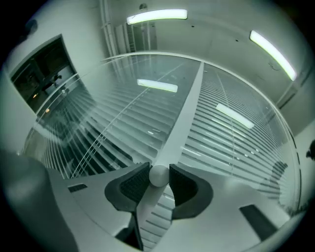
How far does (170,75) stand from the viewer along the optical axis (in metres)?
0.345

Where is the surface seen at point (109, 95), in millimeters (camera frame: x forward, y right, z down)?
(261, -202, -128)

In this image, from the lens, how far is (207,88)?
0.277m

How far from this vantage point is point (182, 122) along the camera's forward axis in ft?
0.471

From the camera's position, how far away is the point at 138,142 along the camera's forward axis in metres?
0.158

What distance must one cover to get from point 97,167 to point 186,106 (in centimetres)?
25.3

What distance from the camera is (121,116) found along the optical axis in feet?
0.651

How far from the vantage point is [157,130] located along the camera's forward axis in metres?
0.173

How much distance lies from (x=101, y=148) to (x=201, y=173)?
200mm

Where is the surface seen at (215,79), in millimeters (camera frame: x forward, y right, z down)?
(370, 376, -313)

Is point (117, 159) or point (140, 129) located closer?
point (117, 159)

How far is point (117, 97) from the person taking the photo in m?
0.248

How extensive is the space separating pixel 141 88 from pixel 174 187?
0.319 m

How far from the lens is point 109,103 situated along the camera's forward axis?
23.2 centimetres

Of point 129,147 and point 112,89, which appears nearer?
point 129,147

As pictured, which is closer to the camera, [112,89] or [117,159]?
[117,159]

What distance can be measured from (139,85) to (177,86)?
0.532 ft
